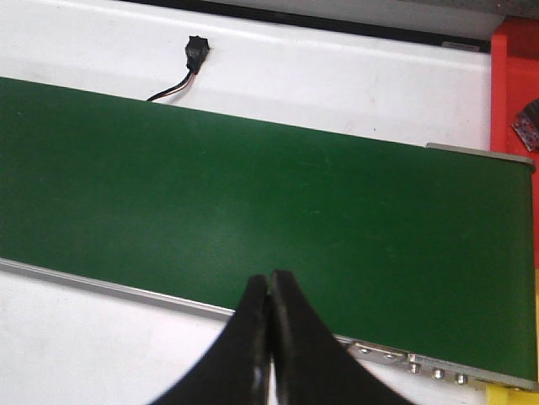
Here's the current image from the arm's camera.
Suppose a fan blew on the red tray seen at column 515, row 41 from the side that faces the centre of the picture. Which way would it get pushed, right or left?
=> right
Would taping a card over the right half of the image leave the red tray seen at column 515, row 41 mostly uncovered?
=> no
